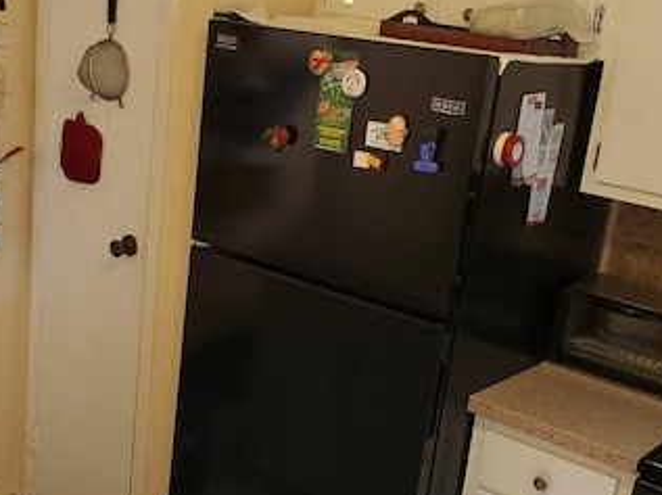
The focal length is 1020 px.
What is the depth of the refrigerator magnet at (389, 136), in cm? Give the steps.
Edges: (364, 133), (408, 133)
Real size: about 9.3 cm
Apparent size = 408 - 364 = 44 px
Distance from the camera = focal length * real size / apparent size = 1020 * 9.3 / 44 = 215.6 cm
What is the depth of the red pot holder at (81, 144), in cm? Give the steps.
Edges: (81, 111), (78, 184)
Real size: about 21.0 cm
Apparent size = sqrt((81 - 78)^2 + (184 - 111)^2) = 73 px
Distance from the camera = focal length * real size / apparent size = 1020 * 21.0 / 73 = 293.4 cm
